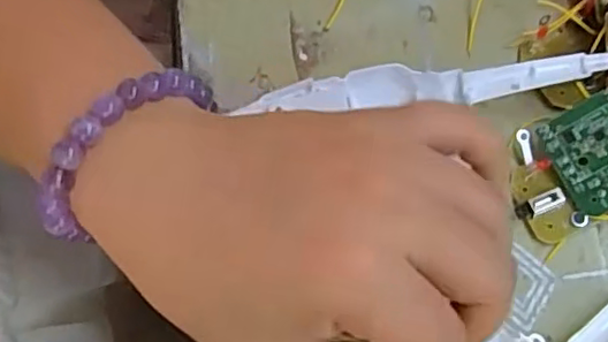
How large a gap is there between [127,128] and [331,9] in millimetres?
128

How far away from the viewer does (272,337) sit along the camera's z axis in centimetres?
18.5

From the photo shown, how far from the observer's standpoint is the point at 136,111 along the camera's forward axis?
0.689 feet

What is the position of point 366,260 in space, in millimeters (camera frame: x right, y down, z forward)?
(15, 22, 166)

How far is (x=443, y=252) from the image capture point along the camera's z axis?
17.9cm

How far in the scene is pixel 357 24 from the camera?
0.30 meters

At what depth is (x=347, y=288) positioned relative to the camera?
165 mm

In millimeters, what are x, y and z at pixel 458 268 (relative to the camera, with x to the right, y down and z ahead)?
(42, 26, 180)

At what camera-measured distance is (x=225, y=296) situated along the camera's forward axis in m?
0.18

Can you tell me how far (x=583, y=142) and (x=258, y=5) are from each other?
148mm

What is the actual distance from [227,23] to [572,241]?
0.553ft

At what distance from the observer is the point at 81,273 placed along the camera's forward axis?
1.043ft

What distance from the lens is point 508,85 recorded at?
0.26 metres

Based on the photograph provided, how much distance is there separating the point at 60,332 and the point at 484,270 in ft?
0.65

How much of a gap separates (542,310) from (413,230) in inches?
4.02

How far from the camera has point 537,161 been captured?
0.866 ft

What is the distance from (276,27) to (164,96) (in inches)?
3.81

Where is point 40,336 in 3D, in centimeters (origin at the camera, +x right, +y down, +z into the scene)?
(-10.6, 6.8, 29.6)
